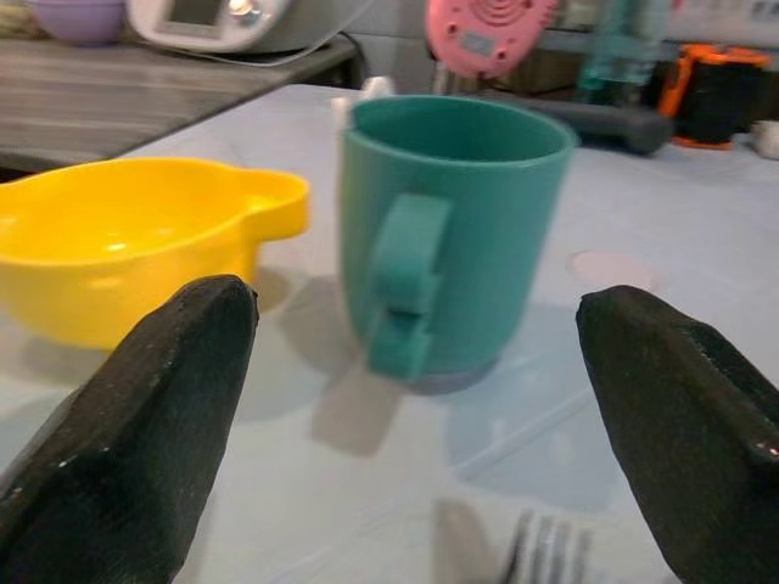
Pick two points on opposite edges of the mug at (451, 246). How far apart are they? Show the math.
Physical span ≈ 6.7 cm
Edge pixels: (338, 232), (538, 257)
Span in the image = √((538 − 338)² + (257 − 232)²) = 202 px
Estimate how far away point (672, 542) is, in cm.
7.1
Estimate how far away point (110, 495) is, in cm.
5.5
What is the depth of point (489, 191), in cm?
13.6
